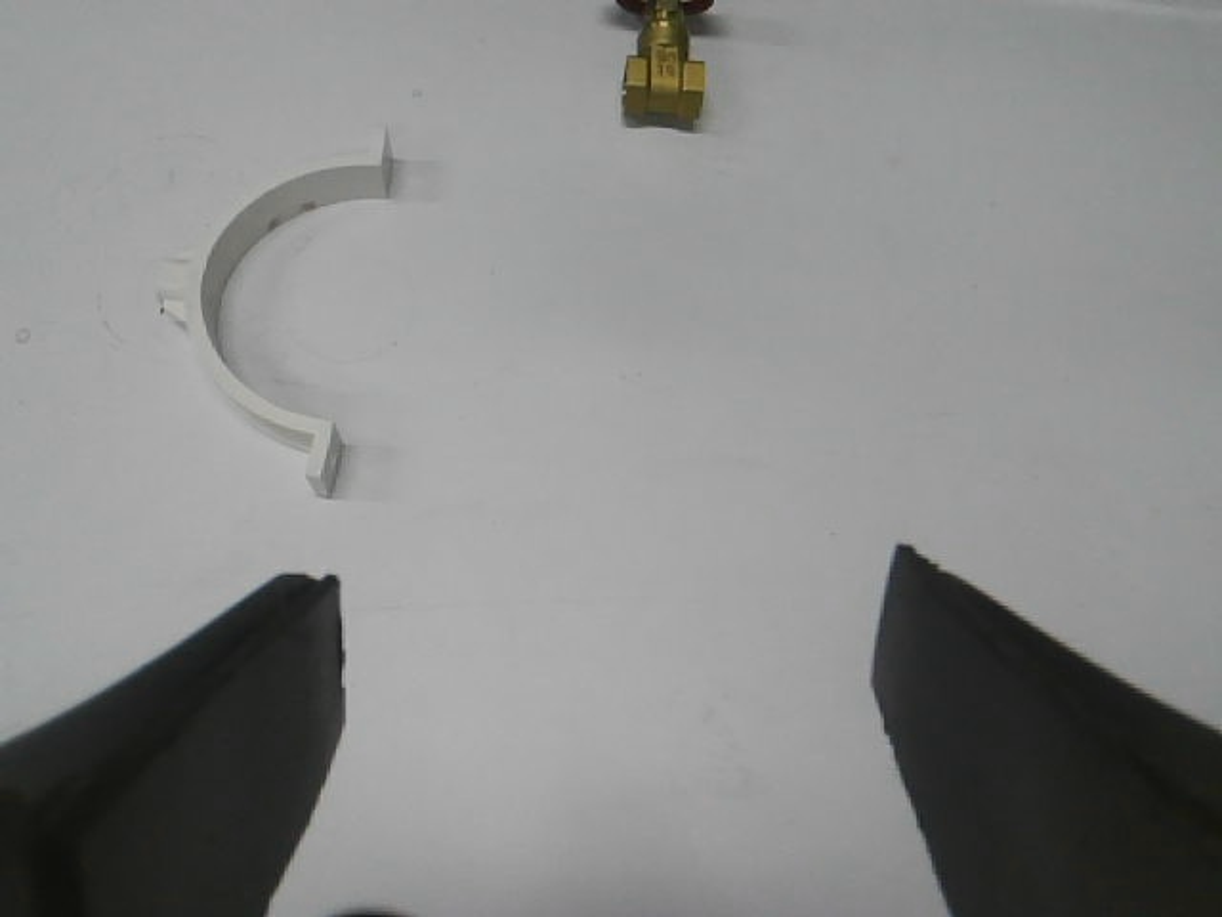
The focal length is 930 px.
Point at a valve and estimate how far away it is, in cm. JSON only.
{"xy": [663, 81], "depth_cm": 39.8}
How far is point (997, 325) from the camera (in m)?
0.384
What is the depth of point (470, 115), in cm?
40.7
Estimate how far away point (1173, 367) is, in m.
0.381
